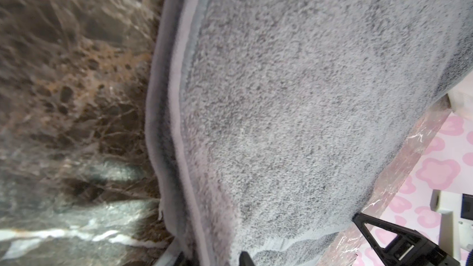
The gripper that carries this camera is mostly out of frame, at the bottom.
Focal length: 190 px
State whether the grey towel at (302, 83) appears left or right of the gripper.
right

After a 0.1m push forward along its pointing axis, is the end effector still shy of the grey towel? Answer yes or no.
no

